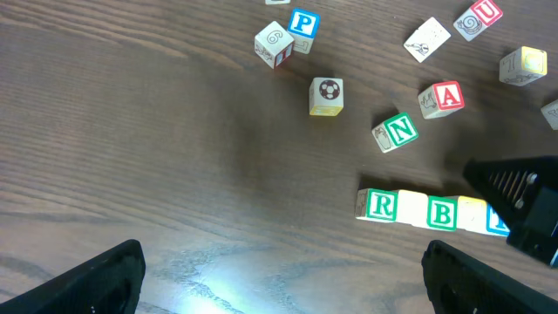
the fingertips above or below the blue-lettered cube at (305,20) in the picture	below
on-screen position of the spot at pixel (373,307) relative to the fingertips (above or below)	below
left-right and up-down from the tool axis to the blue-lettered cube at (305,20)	right by 2.6 cm and up by 7.1 cm
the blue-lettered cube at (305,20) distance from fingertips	26.9 cm
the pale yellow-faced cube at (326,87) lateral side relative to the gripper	right
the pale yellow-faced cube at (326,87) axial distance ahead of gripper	21.4 cm
